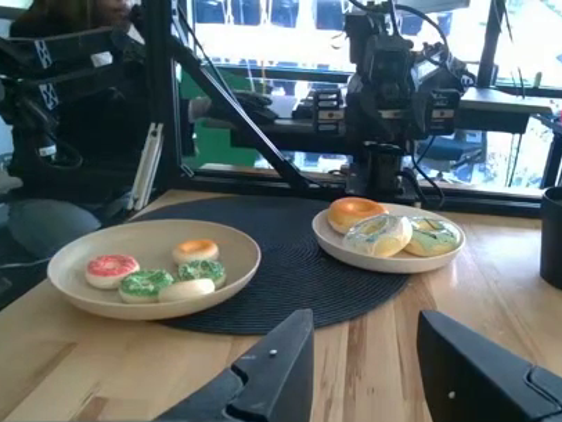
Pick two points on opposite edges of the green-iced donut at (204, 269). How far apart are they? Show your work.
Physical size ≈ 4.6 cm
Edges: (178, 266), (224, 276)
Size in the image = sqrt((224 - 178)^2 + (276 - 266)^2) = 47 px
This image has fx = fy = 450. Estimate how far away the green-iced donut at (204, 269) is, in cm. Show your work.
Distance from the camera = focal length * physical size / size in the image = 450 * 4.6 / 47 = 44.0 cm
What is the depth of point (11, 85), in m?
0.696
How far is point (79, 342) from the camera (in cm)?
36.5
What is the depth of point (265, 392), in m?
0.066
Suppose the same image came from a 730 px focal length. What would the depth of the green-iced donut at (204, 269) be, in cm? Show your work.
Distance from the camera = focal length * physical size / size in the image = 730 * 4.6 / 47 = 71.4 cm
